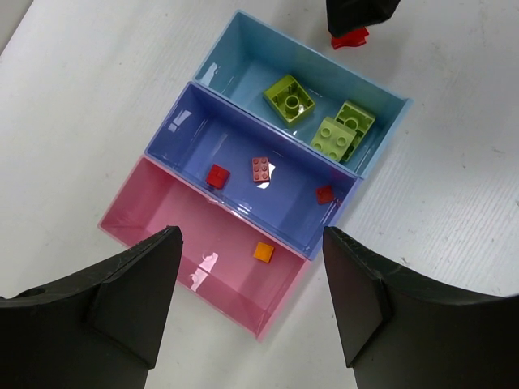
to line up with the gripper, the red lego at (216, 177) should go in the frame to the right.
camera-frame move from the red lego at (216, 177) to the medium blue bin at (251, 56): 34 mm to the right, 127 mm up and 14 mm forward
